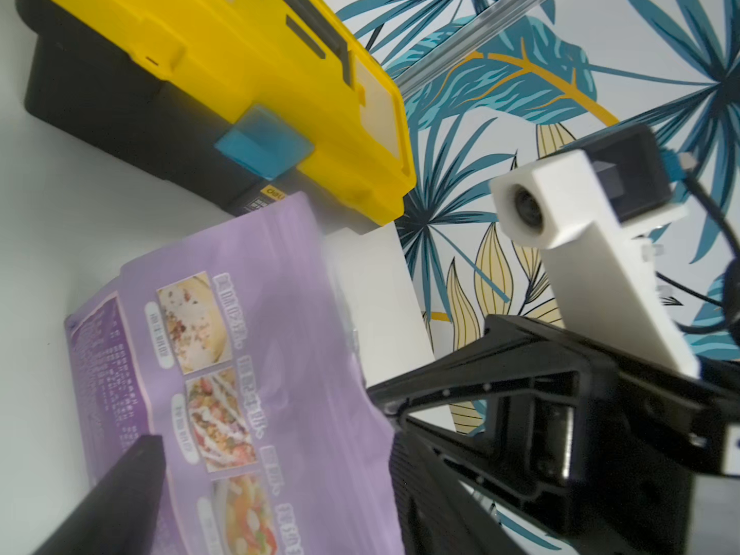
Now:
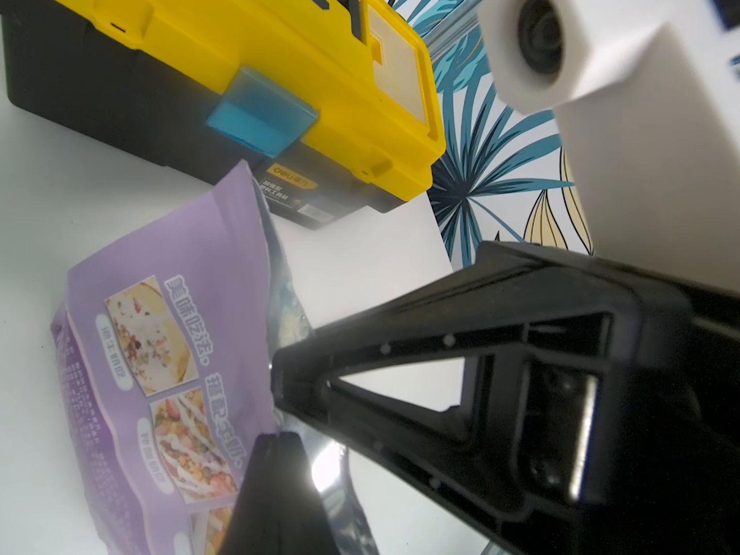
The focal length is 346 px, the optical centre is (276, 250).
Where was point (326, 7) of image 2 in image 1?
[323, 56]
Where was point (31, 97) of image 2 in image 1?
[48, 108]
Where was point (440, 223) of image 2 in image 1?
[404, 246]
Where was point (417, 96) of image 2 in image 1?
[393, 136]
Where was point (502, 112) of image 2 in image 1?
[460, 151]
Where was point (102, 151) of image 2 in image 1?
[108, 162]
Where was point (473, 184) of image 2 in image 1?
[433, 214]
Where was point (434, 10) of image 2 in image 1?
[404, 57]
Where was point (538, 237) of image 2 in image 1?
[487, 264]
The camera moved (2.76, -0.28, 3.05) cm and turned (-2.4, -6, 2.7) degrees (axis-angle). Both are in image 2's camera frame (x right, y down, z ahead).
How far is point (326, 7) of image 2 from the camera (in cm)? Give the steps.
In image 1: (323, 56)
Lens distortion: small, but non-square pixels can throw off triangulation
Estimated depth ≈ 26.2 cm
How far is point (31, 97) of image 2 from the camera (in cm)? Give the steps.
In image 1: (48, 108)
Lens distortion: small, but non-square pixels can throw off triangulation
Estimated depth ≈ 26.4 cm
